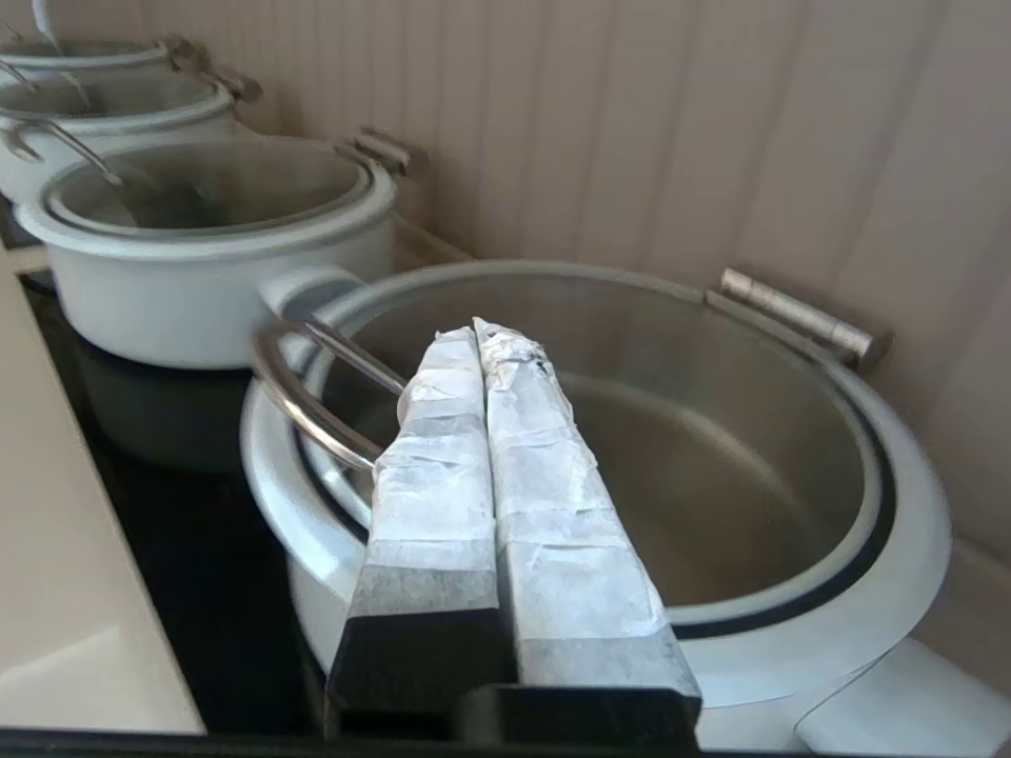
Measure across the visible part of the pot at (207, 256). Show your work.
Physical size: about 29.1 cm
Endpoints: (54, 273), (392, 236)
Size in pixels = sqrt((392 - 54)^2 + (273 - 236)^2) = 340 px
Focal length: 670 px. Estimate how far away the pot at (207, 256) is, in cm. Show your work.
Distance = focal length * physical size / size in pixels = 670 * 29.1 / 340 = 57.3 cm
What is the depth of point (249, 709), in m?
0.32
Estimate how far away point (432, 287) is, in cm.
45.2
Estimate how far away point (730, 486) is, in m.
0.43
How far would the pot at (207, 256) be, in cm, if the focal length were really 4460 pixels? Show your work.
Distance = focal length * physical size / size in pixels = 4460 * 29.1 / 340 = 381.7 cm
